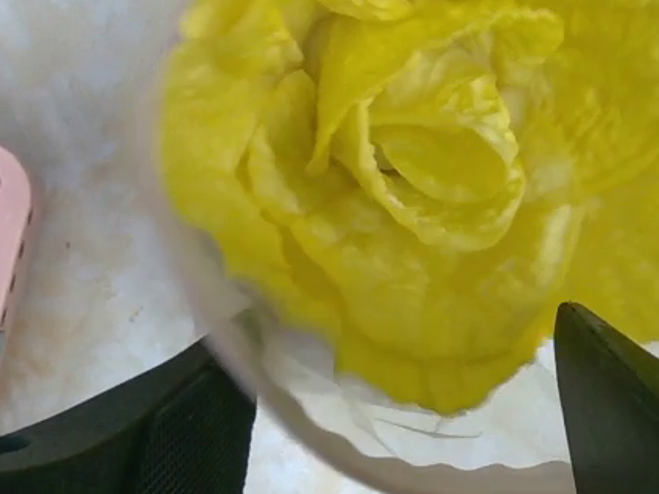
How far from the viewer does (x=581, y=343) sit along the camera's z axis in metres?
0.12

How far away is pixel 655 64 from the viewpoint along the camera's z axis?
0.423 feet

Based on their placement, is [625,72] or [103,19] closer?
[625,72]

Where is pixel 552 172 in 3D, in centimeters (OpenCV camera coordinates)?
(4.7, -1.6, 13.7)

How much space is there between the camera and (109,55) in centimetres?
33.4

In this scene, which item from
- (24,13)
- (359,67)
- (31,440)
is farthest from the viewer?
(24,13)

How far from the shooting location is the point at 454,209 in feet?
0.43

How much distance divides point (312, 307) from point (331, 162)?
0.03 m

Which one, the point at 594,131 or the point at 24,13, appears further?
the point at 24,13

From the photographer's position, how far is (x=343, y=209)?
0.439 ft

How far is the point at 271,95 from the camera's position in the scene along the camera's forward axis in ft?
0.43

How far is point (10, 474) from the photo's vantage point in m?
0.07

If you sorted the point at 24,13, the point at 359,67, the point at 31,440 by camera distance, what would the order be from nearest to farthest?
the point at 31,440
the point at 359,67
the point at 24,13

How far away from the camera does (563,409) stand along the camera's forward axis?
13.5 centimetres

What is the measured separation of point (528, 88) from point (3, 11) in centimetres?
28.1

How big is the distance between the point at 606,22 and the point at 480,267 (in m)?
0.06

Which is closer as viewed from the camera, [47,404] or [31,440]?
[31,440]

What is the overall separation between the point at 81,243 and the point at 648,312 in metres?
0.27

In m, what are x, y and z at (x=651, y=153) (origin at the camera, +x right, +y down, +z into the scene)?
(0.068, -0.020, 0.134)

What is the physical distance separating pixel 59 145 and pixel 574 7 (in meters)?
0.27

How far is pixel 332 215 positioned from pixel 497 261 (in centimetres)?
3.5

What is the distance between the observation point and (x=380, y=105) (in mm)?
128

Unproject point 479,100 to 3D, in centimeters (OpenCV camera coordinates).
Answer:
(3.0, -2.9, 13.0)
